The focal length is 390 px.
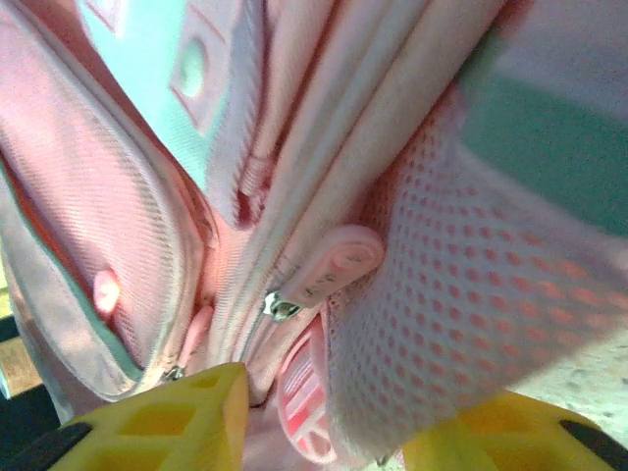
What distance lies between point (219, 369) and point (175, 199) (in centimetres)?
6.5

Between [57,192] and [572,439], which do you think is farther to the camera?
[57,192]

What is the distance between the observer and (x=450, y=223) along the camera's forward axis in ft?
0.198

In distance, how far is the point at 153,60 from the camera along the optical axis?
0.112m

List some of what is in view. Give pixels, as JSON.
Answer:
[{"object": "mesh side pocket", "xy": [471, 324]}]

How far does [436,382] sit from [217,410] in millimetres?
39

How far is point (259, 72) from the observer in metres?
0.075

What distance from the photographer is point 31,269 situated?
22.4cm

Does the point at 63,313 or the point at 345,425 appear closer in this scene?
the point at 345,425

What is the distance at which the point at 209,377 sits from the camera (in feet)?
0.270

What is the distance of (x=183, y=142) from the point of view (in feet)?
0.358

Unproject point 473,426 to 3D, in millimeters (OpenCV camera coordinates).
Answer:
(28, 33, 68)

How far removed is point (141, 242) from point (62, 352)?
128mm

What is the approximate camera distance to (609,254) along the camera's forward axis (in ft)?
0.145

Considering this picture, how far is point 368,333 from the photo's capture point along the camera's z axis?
2.98 inches

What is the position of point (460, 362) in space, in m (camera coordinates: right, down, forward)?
(0.022, 0.018, 0.057)

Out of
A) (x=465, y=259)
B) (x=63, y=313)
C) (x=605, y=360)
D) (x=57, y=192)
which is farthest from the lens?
(x=63, y=313)
